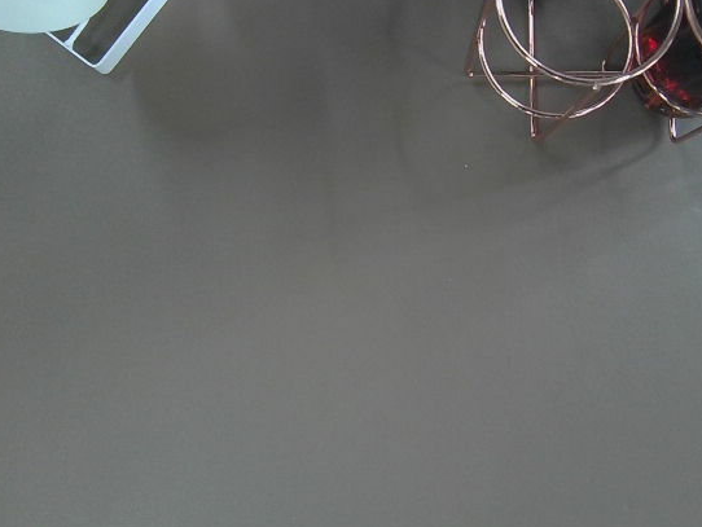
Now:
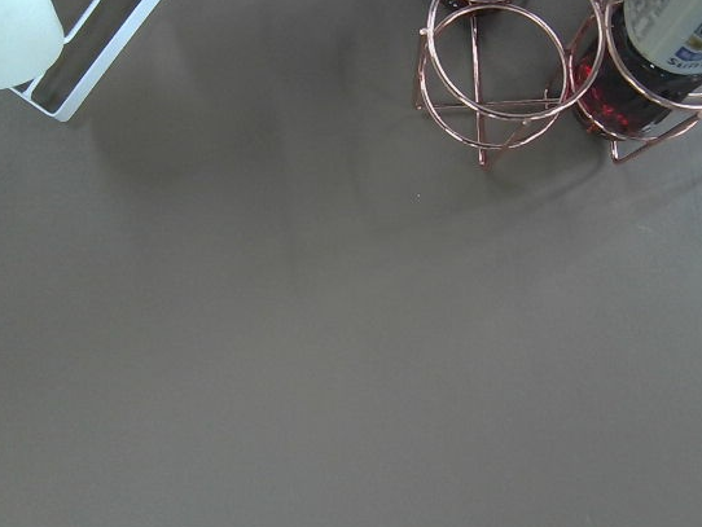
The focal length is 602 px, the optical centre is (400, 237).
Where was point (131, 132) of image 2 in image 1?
[172, 88]
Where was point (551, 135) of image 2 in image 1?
[609, 108]
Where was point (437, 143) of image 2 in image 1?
[487, 112]
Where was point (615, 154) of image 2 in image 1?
[674, 132]
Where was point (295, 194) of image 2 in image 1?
[339, 159]
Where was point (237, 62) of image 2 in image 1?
[284, 20]
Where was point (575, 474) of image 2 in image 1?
[615, 461]
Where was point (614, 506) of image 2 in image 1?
[653, 496]
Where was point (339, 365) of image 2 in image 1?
[377, 337]
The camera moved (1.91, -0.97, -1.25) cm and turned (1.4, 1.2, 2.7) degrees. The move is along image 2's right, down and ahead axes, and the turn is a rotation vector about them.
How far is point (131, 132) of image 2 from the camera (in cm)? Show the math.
In image 1: (172, 88)
Lens distortion: small
With the camera's turn undone = (172, 88) rotated by (-1.4, -1.2, -2.7) degrees = (152, 114)
Disparity in x = 152 - 131 = 21 px
Pixels from centre = 152 - 400 = -248 px
Depth = (focal length * move right - pixels from centre * move ahead) / disparity = (602 * 1.91 - (-248) * (-1.25)) / 21 = (1149.82 - 310) / 21 = 839.82 / 21 = 40.0 cm
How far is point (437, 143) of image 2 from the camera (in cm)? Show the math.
In image 1: (487, 112)
Lens distortion: small
With the camera's turn undone = (487, 112) rotated by (-1.4, -1.2, -2.7) degrees = (468, 124)
Disparity in x = 468 - 437 = 31 px
Pixels from centre = 468 - 400 = 68 px
Depth = (focal length * move right - pixels from centre * move ahead) / disparity = (602 * 1.91 - 68 * (-1.25)) / 31 = (1149.82 - (-85)) / 31 = 1234.82 / 31 = 39.8 cm
